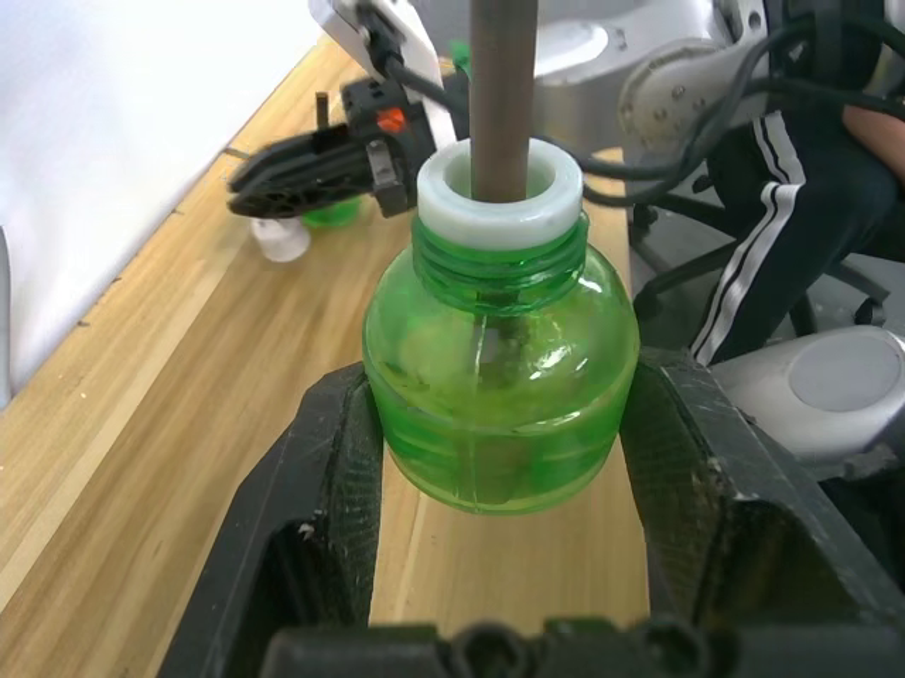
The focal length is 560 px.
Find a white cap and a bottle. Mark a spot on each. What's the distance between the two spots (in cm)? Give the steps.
White cap: pixel (284, 239), depth ≈ 32.9 cm
Bottle: pixel (501, 328), depth ≈ 7.2 cm
Gap in the image plane ≈ 12.0 cm
Depth gap = 32.9 - 7.2 = 25.7 cm
Total distance = sqrt(gap in the image plane^2 + depth gap^2) = sqrt(12.0^2 + 25.7^2) = 28.4 cm
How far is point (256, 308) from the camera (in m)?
0.326
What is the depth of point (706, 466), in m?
0.064
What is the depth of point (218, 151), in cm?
41.8
